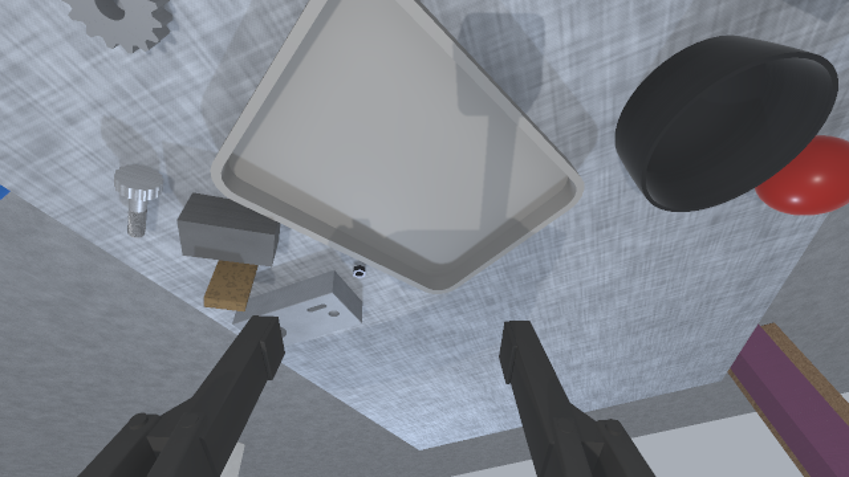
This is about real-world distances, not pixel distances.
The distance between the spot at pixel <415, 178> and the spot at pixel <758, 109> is 28.4 cm.
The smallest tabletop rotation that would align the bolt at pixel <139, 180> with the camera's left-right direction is 60°.
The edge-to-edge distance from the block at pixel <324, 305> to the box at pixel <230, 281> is 4.6 cm.
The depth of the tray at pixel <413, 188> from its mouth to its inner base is 1.9 cm.
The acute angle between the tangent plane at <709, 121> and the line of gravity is 90°.
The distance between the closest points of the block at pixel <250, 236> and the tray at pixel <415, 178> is 0.6 cm.
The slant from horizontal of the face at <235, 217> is 90°.
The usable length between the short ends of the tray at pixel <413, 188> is 24.0 cm.
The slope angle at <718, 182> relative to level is 85°.
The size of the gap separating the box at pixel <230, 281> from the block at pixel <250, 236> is 1.9 cm.
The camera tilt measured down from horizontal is 45°.
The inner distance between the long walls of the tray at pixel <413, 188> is 17.8 cm.
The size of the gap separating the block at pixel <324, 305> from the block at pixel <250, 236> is 6.3 cm.
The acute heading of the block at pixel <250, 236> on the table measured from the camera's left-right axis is 19°.
